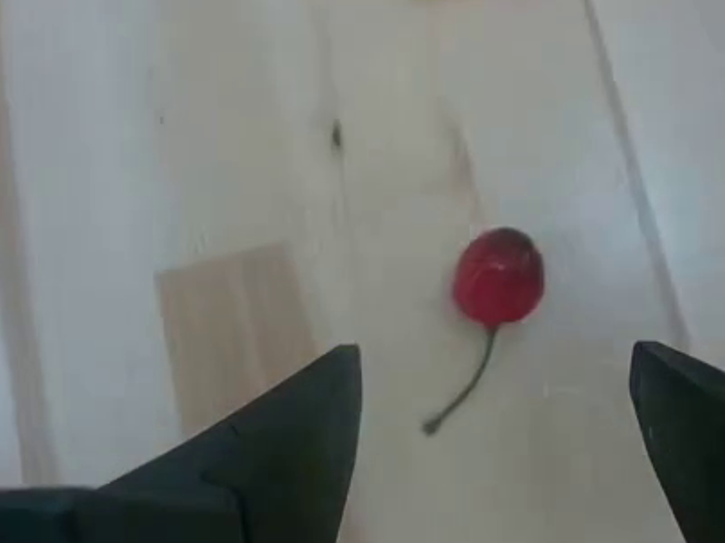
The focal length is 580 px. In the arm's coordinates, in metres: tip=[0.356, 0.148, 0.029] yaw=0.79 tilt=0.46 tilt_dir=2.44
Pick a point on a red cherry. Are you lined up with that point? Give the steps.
Red cherry: at (495, 275)
Going straight down, the gripper lands at: (490, 351)
Error right in the image ~ 0.001 m
Error up in the image ~ 0.018 m
Image right, in the arm's axes = (cos(yaw), sin(yaw)) = (cos(0.79), sin(0.79)) = (0.704, 0.710)
Image up, in the arm's axes = (-sin(yaw), cos(yaw)) = (-0.710, 0.704)
Move = error right * image right + error up * image up = 0.001 * (0.704, 0.710) + 0.018 * (-0.710, 0.704) = (-0.012, 0.013) m
New position = tip + move = (0.356, 0.148) + (-0.012, 0.013) = (0.344, 0.161) m
Distance to move = sqrt((-0.012)**2 + 0.013**2) = 0.018 m
Lined up (within 0.02 m)? 0.018 < 0.02, so yes
